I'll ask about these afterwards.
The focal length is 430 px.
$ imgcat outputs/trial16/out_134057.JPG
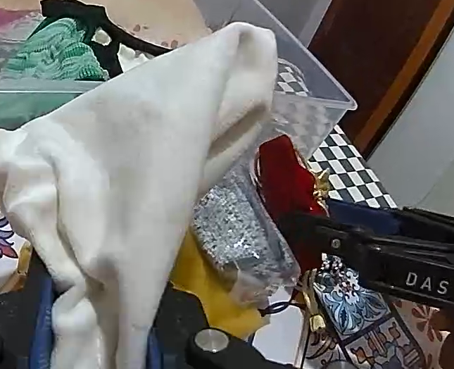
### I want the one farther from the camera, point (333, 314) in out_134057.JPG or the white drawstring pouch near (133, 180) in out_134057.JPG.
Of the pair point (333, 314) in out_134057.JPG and the white drawstring pouch near (133, 180) in out_134057.JPG, the one farther out is point (333, 314) in out_134057.JPG.

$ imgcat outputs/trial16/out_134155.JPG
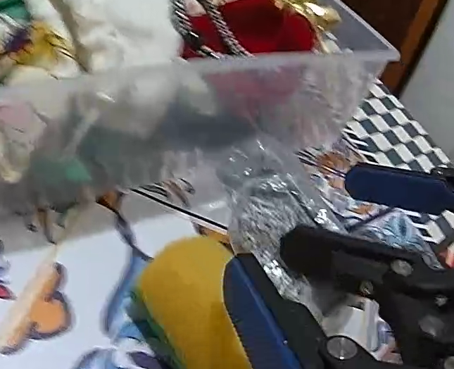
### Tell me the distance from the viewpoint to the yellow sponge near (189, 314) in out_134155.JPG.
In camera coordinates, the yellow sponge near (189, 314) in out_134155.JPG has a depth of 143mm.

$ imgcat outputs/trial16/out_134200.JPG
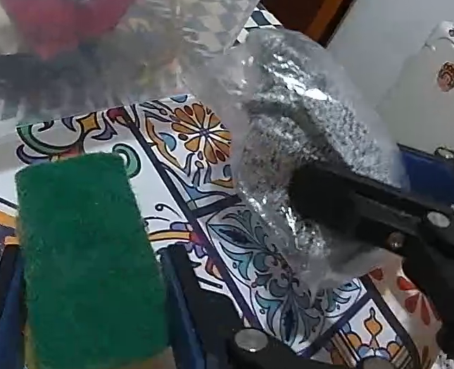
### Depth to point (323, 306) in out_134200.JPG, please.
The camera sees point (323, 306) in out_134200.JPG at a depth of 176mm.

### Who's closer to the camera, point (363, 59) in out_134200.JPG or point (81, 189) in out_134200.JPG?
Looking at point (363, 59) in out_134200.JPG and point (81, 189) in out_134200.JPG, the camera sits closer to point (81, 189) in out_134200.JPG.

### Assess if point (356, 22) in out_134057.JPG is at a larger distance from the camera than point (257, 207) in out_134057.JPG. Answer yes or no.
Yes.

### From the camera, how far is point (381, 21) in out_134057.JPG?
Point (381, 21) in out_134057.JPG appears at a camera distance of 2092mm.

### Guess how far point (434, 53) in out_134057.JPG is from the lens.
The camera's distance to point (434, 53) in out_134057.JPG comes out to 1324mm.

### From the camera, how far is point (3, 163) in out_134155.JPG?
The distance from the camera to point (3, 163) in out_134155.JPG is 142mm.

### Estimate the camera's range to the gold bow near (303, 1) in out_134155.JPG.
The camera sees the gold bow near (303, 1) in out_134155.JPG at a depth of 224mm.

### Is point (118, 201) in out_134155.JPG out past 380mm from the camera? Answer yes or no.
No.

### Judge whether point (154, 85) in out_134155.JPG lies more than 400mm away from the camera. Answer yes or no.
No.

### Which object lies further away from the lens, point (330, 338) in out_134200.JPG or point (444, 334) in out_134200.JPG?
Of point (330, 338) in out_134200.JPG and point (444, 334) in out_134200.JPG, the one sitting further away is point (330, 338) in out_134200.JPG.

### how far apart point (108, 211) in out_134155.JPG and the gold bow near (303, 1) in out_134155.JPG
The segment joining point (108, 211) in out_134155.JPG and the gold bow near (303, 1) in out_134155.JPG has a length of 153mm.

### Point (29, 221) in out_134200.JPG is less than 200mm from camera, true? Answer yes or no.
Yes.

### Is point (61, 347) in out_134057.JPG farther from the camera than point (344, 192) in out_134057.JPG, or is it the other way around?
Comparing point (61, 347) in out_134057.JPG with point (344, 192) in out_134057.JPG, the object at greater depth is point (344, 192) in out_134057.JPG.

